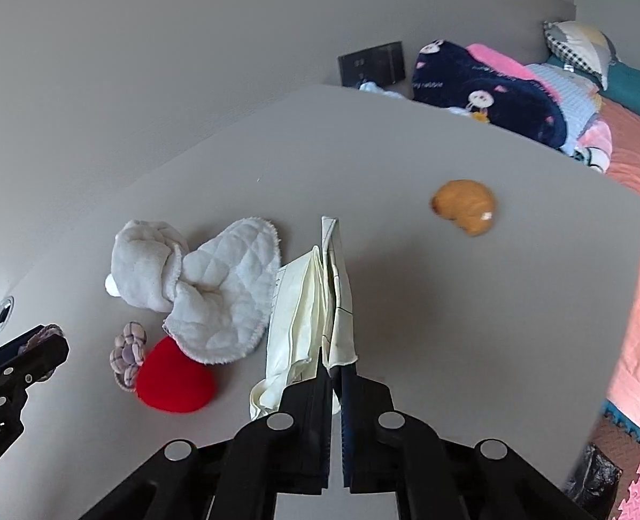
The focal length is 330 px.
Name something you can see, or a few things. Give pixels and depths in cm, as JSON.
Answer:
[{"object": "small brown toy", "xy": [463, 200], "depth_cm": 20.2}]

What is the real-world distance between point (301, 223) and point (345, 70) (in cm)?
39.6

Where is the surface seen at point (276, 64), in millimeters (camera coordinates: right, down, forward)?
(-67, -292, 427)

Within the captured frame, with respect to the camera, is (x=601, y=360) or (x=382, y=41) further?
(x=382, y=41)

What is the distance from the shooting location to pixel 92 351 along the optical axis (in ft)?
0.66

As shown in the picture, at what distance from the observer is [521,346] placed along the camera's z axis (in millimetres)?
153

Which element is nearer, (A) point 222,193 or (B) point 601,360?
(B) point 601,360

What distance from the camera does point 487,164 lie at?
0.873 feet

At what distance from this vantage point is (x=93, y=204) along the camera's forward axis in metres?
0.35

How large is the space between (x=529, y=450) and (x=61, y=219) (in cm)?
49.8

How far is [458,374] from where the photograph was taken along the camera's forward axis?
5.95 inches

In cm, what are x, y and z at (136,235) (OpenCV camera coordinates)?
(-11.6, -1.7, 18.5)

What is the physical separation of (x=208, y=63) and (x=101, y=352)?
1.199 feet

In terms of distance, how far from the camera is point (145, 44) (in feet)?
0.96

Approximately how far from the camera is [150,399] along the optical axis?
15.2cm

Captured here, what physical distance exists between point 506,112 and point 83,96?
23.33 inches

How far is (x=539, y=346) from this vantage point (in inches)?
5.88

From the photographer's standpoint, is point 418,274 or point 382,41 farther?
point 382,41
